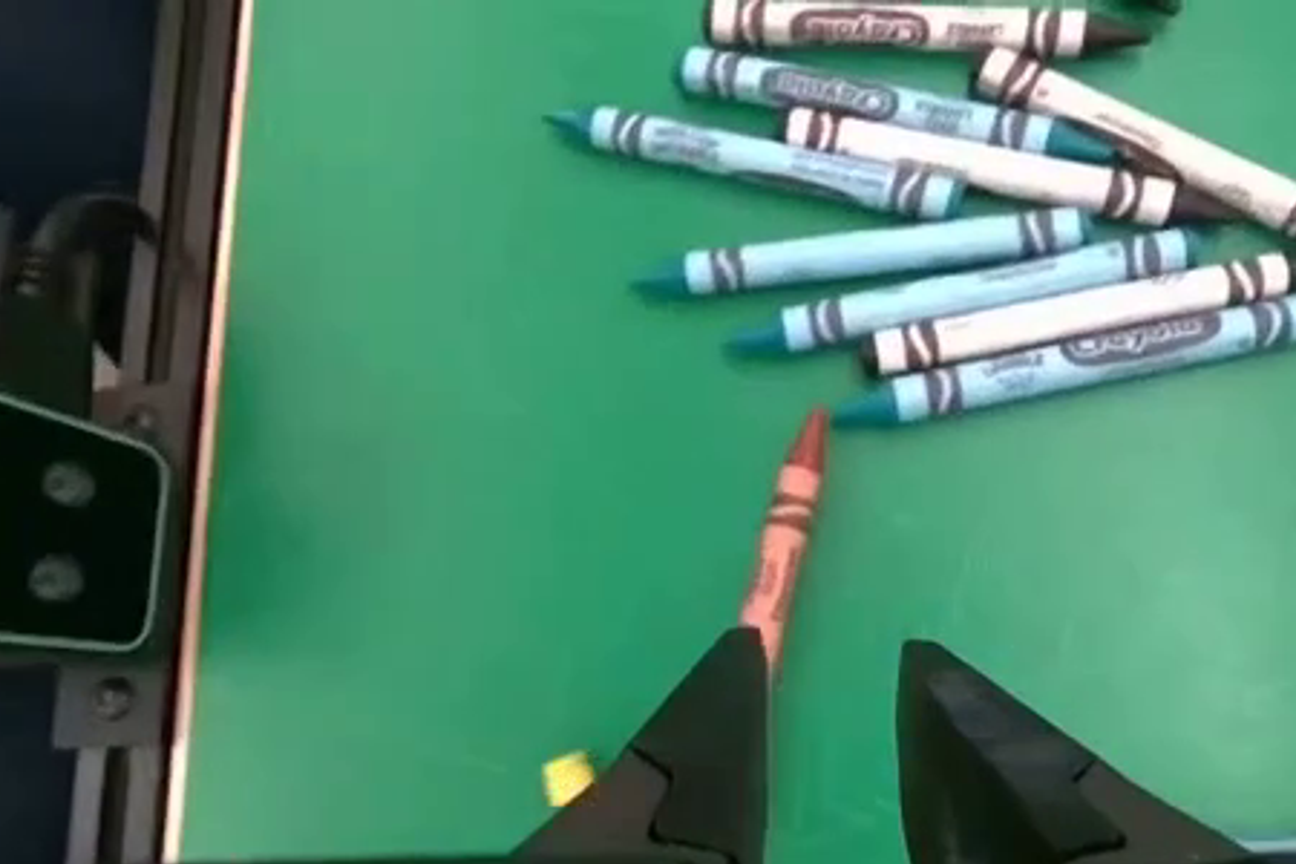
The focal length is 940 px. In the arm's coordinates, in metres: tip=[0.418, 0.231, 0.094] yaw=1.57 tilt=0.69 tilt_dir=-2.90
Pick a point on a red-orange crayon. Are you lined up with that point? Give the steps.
Red-orange crayon: pixel (799, 479)
Spot straight below the gripper: (877, 734)
Error right in the image ~ -0.013 m
Error up in the image ~ 0.047 m
Image right, in the arm's axes = (cos(yaw), sin(yaw)) = (cos(1.57), sin(1.57)) = (0.001, 1.000)
Image up, in the arm's axes = (-sin(yaw), cos(yaw)) = (-1.000, 0.001)
Move = error right * image right + error up * image up = -0.013 * (0.001, 1.000) + 0.047 * (-1.000, 0.001) = (-0.047, -0.013) m
Goal = tip + move = (0.418, 0.231) + (-0.047, -0.013) = (0.371, 0.218) m
Distance to move = sqrt((-0.047)**2 + (-0.013)**2) = 0.049 m
Lined up (within 0.02 m)? 0.049 >= 0.02, so no
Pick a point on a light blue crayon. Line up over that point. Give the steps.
Light blue crayon: pixel (900, 188)
Spot straight below the gripper: (877, 734)
Error right in the image ~ 0.010 m
Error up in the image ~ 0.103 m
Image right, in the arm's axes = (cos(yaw), sin(yaw)) = (cos(1.57), sin(1.57)) = (0.001, 1.000)
Image up, in the arm's axes = (-sin(yaw), cos(yaw)) = (-1.000, 0.001)
Move = error right * image right + error up * image up = 0.010 * (0.001, 1.000) + 0.103 * (-1.000, 0.001) = (-0.103, 0.010) m
Goal = tip + move = (0.418, 0.231) + (-0.103, 0.010) = (0.315, 0.241) m
Distance to move = sqrt((-0.103)**2 + 0.010**2) = 0.103 m
Lined up already (within 0.02 m)? 0.103 >= 0.02, so no
